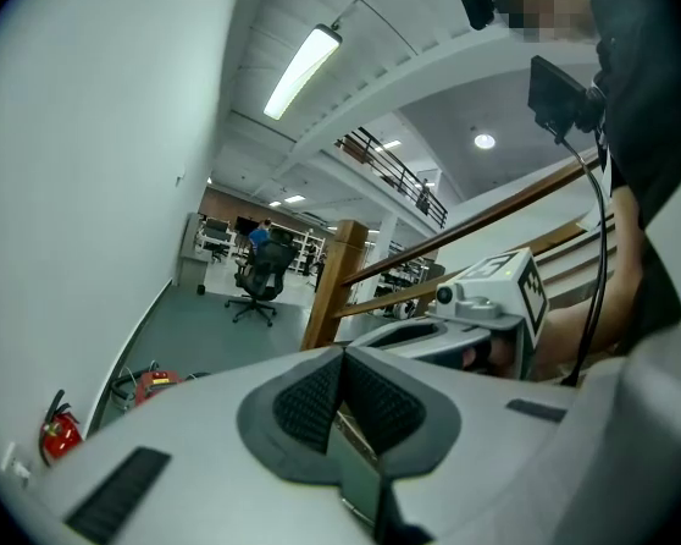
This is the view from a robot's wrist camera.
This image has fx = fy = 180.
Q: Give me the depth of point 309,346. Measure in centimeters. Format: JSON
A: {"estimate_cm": 119.7}
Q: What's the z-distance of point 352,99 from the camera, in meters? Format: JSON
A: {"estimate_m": 1.366}
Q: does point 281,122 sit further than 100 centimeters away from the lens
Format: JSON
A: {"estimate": true}
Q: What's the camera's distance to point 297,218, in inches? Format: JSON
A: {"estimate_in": 237.6}
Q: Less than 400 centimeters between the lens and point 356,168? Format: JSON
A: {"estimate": true}
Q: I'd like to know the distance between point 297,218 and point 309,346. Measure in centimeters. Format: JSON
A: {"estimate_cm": 553.0}
